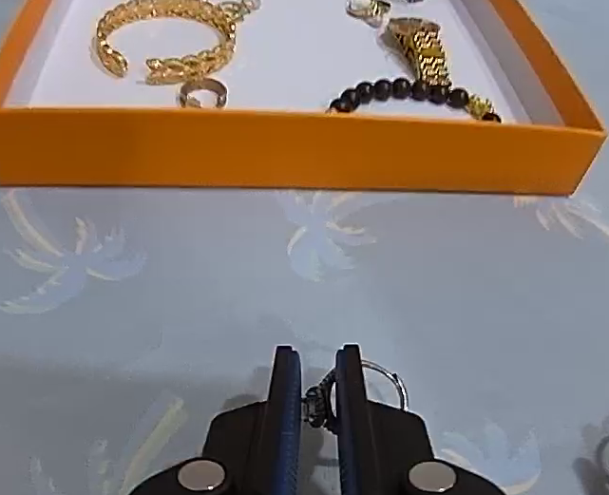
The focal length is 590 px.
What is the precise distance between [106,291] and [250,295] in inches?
1.56

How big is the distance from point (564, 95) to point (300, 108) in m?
0.102

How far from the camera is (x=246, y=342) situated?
0.493ft

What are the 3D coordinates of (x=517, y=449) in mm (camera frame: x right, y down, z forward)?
(55, 53, 139)

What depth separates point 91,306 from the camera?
0.150 metres

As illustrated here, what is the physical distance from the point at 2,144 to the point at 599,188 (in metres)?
0.214

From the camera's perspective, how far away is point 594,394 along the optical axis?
0.151 metres

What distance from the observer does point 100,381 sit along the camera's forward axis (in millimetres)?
137

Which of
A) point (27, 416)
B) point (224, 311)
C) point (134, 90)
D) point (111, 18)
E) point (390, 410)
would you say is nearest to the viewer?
point (390, 410)

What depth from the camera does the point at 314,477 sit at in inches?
5.13

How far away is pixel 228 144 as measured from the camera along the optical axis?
168 millimetres

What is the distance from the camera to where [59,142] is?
159mm

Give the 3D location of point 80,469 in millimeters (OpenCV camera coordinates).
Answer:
(-52, 52, 122)

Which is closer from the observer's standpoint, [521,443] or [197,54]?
[521,443]

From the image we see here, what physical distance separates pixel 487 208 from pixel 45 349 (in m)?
0.146

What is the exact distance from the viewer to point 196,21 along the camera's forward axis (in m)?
0.241

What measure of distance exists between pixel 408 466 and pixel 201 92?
165 mm

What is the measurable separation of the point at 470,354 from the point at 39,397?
115 mm

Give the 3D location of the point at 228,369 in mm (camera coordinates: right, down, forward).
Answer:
(-19, 31, 145)

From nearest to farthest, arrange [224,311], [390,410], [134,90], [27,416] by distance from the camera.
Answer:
[390,410], [27,416], [224,311], [134,90]

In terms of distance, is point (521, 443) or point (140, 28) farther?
point (140, 28)

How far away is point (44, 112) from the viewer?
0.493ft

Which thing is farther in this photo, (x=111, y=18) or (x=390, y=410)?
(x=111, y=18)
